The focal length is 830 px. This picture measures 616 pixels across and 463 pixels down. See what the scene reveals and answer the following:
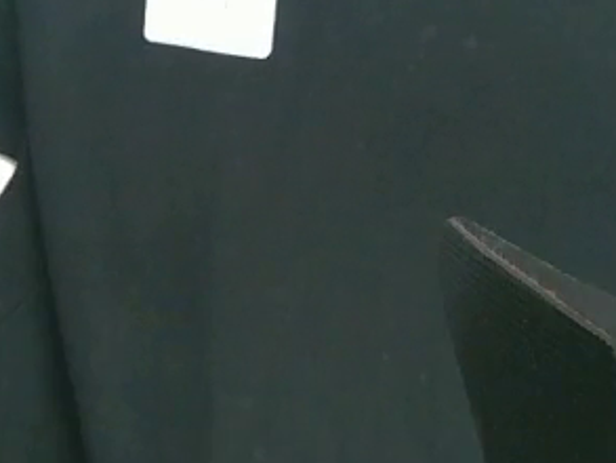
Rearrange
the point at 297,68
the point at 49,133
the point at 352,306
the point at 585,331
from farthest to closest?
the point at 352,306 → the point at 297,68 → the point at 49,133 → the point at 585,331

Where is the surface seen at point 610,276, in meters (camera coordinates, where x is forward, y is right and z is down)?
(0.356, 0.122, 0.017)

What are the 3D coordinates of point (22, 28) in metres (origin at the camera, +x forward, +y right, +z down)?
(0.242, -0.088, -0.062)

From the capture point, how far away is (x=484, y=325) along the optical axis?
130 mm

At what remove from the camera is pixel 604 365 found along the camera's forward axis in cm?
9.2

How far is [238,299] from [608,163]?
166 millimetres

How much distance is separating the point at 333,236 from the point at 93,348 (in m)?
0.092

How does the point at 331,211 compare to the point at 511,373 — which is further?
the point at 331,211

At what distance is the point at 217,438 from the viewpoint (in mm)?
288

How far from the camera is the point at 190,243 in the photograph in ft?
0.903

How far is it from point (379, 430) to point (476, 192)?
9.5 centimetres

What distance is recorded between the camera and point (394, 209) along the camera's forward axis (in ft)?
1.010

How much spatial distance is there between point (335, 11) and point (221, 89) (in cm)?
5.1

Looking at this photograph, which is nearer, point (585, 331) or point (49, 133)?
point (585, 331)

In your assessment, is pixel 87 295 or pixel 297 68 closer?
pixel 87 295

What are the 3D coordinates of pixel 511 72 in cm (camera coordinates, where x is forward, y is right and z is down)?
(32.3, 7.8, -6.2)

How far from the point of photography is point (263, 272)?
0.946ft

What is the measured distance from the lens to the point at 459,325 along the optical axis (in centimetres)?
14.3

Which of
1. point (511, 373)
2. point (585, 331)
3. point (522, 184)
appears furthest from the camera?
point (522, 184)

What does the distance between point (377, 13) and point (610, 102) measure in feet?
0.369

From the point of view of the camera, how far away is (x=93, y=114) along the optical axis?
0.839 feet

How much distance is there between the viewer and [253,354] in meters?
0.290

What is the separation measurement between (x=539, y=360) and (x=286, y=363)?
0.632 feet
